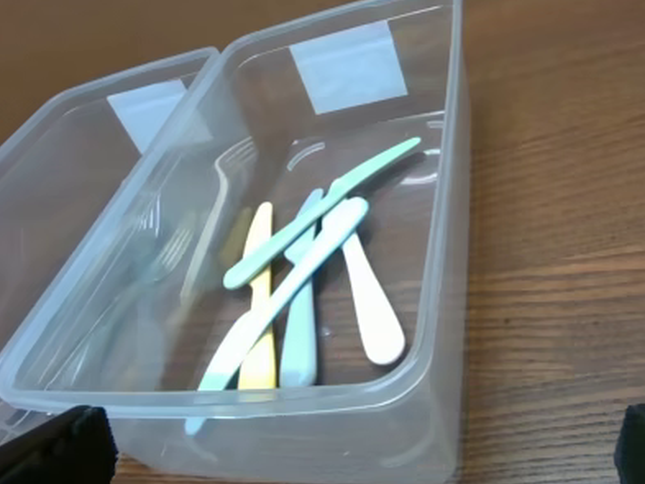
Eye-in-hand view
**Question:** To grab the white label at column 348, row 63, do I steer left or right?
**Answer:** Left.

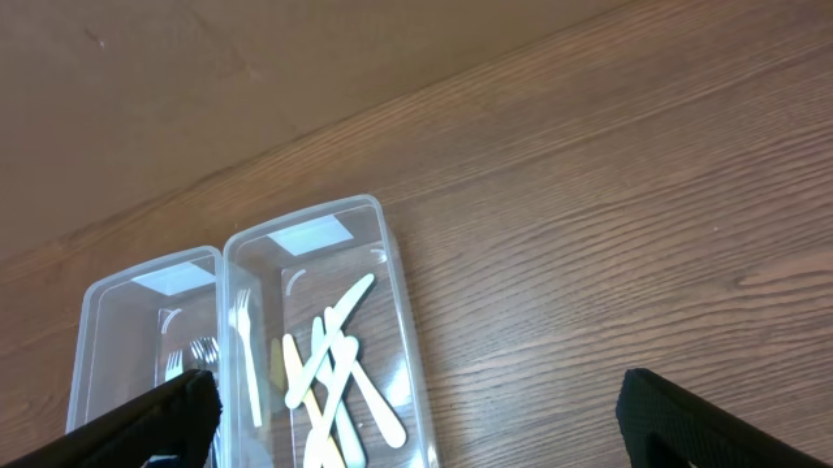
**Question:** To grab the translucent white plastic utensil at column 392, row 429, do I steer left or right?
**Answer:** Left.

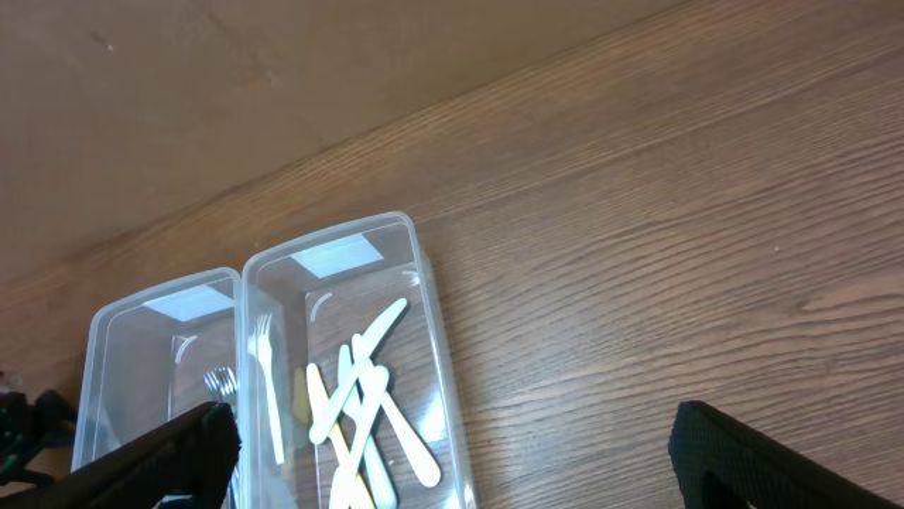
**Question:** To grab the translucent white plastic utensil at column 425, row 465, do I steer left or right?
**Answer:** Left.

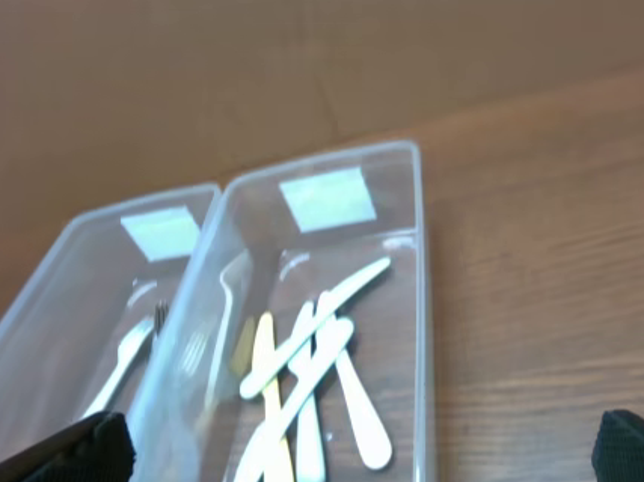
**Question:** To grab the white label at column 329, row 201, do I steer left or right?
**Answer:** Left.

